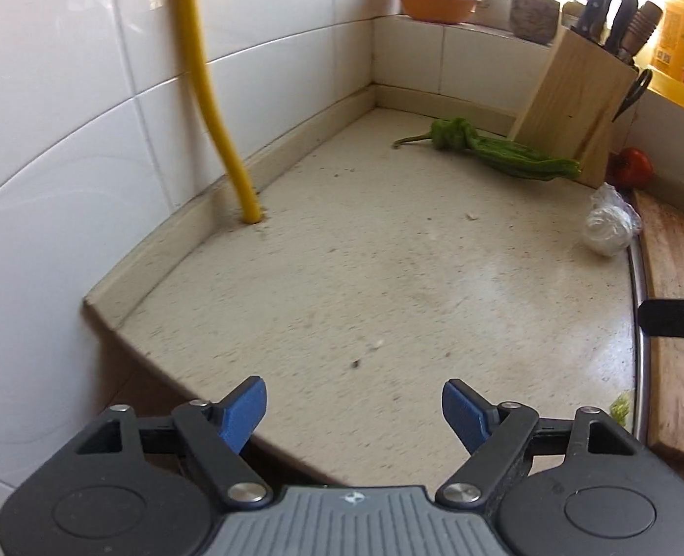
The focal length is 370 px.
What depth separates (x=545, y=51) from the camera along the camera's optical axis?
1.363 feet

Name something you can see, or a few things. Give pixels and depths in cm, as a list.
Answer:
- red tomato (635, 167): 38.9 cm
- yellow hose (213, 106): 30.1 cm
- pale speckled countertop (375, 278): 31.9 cm
- white tiled wall (81, 130): 21.1 cm
- green pepper (493, 147): 42.6 cm
- wooden knife block (576, 106): 36.9 cm

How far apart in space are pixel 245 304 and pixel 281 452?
0.429 feet

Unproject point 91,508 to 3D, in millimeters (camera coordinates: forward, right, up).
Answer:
(44, -45, -40)

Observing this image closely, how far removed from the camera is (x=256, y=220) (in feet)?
1.238

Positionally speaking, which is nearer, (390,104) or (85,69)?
(85,69)

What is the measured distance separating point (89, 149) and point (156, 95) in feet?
0.252

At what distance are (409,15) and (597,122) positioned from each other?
1.162 ft

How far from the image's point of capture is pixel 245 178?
35.1 cm

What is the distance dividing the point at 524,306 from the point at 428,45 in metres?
0.461

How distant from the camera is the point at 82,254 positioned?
0.250 meters

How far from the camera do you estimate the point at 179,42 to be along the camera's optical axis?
25.4cm

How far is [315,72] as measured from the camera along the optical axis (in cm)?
44.9

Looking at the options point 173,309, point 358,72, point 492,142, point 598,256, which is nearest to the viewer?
point 173,309

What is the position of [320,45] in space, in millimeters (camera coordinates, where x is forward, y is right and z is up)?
(432, -32, 319)

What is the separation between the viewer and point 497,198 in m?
0.406

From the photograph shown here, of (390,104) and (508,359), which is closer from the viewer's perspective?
(508,359)

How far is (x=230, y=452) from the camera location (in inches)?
2.84
